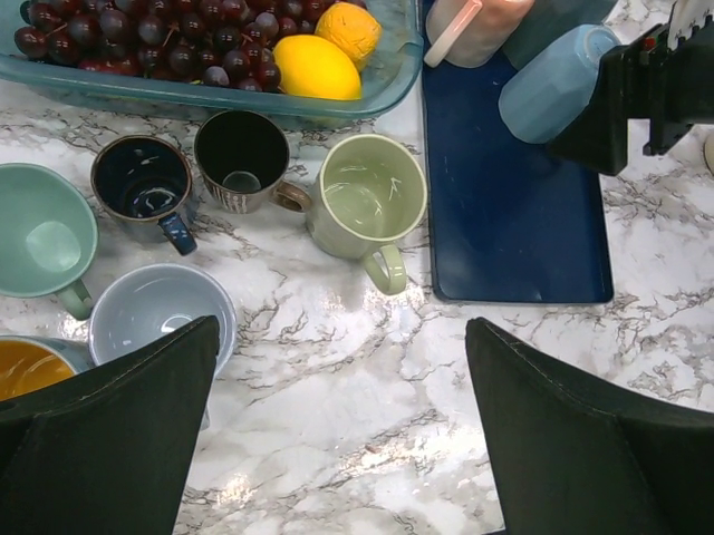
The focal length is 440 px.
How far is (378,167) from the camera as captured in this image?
1.255 ft

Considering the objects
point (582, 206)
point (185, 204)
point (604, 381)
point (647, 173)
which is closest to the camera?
point (604, 381)

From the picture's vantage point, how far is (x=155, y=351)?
10.9 centimetres

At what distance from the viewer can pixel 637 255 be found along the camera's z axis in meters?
0.514

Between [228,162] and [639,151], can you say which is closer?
[228,162]

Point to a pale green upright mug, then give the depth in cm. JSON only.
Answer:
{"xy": [368, 195], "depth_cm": 42.1}

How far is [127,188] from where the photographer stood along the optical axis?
333 millimetres

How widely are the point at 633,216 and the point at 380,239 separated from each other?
37.3cm

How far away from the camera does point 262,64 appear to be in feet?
1.149

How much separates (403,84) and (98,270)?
29.7cm

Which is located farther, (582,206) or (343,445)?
(582,206)

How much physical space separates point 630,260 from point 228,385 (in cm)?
46.6

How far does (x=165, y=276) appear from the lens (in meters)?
0.285

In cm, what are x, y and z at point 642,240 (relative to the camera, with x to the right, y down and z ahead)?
(33.9, -3.9, 52.1)

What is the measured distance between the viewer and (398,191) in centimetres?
38.7

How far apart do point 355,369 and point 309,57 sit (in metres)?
0.277

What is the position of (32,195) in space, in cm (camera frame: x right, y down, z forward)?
(-24.2, -5.7, 32.0)

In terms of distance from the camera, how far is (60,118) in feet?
1.200
